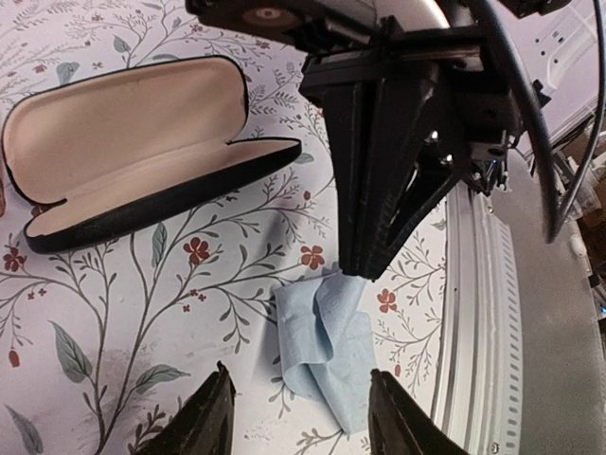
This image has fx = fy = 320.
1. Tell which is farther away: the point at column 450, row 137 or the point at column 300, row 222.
the point at column 300, row 222
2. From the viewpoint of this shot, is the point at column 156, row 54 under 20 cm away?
nope
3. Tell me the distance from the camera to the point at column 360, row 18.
8.2 cm
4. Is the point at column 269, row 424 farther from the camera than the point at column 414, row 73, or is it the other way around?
the point at column 269, row 424
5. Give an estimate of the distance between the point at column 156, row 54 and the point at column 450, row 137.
24.7 cm
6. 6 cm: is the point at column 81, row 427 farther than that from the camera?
yep
